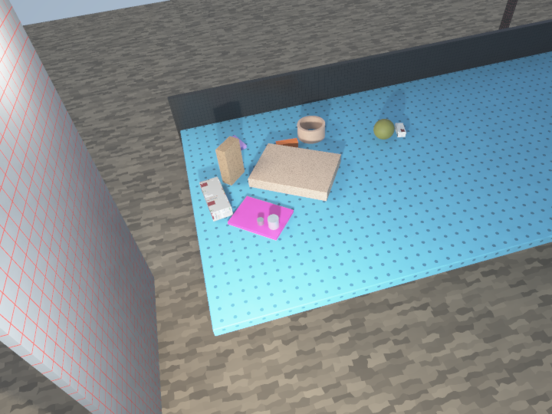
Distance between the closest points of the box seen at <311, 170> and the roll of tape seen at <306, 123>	69 millimeters
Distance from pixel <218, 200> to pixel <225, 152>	136 millimeters
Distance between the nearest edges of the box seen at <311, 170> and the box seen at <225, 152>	40 millimeters
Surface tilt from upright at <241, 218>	90°
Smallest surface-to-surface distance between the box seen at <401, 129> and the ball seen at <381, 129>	16 millimeters
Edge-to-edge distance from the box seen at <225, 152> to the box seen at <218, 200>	13 millimeters
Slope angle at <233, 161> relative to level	90°
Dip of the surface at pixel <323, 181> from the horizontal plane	0°
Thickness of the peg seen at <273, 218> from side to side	30 millimeters
